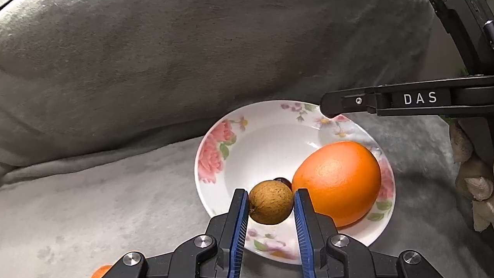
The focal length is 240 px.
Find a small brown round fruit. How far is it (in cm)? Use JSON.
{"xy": [271, 201], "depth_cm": 11.6}
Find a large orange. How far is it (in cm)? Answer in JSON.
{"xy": [338, 183], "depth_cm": 15.6}
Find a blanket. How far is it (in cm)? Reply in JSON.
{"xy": [83, 226], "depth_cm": 15.3}
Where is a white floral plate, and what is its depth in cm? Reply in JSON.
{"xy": [237, 156], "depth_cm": 22.2}
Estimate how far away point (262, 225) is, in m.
0.17
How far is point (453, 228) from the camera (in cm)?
18.3
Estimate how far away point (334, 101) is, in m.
0.19
